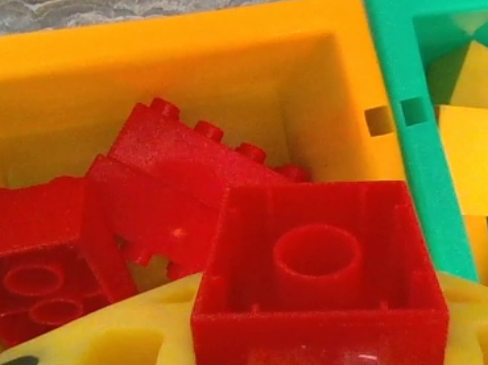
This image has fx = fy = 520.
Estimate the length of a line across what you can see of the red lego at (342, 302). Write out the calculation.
True size ≈ 2.8 cm
Edge pixels: (195, 302), (445, 302)
Apparent size = 445 − 195 = 250 px
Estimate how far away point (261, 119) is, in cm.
19.5
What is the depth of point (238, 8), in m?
0.13
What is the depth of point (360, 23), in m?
0.13
